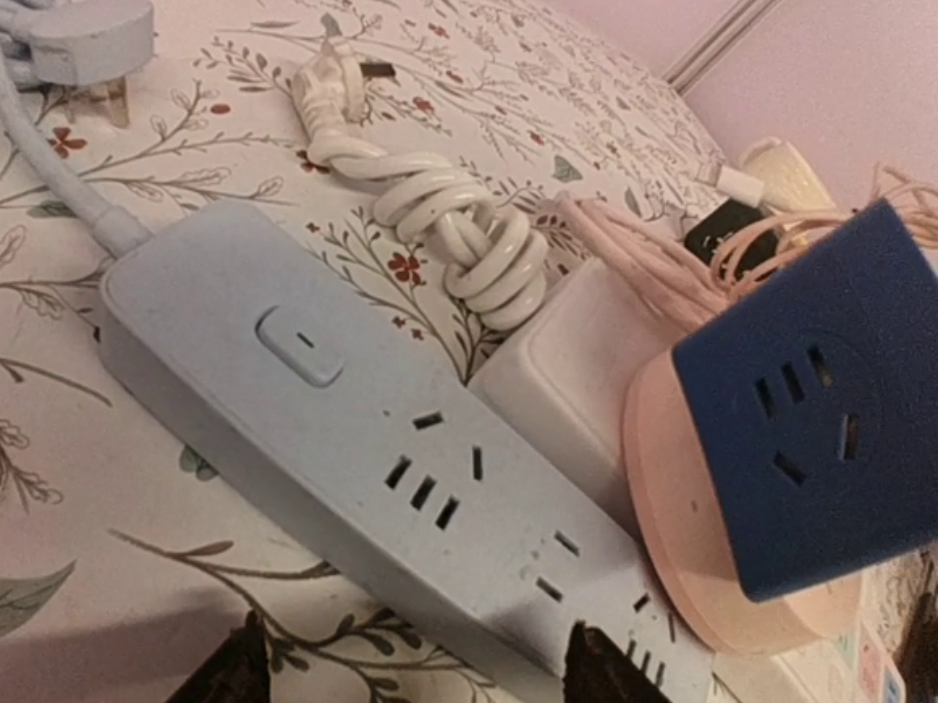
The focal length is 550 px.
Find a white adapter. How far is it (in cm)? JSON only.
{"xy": [329, 420], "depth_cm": 10.1}
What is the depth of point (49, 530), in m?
0.088
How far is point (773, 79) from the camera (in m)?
0.577
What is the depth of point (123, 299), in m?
0.091
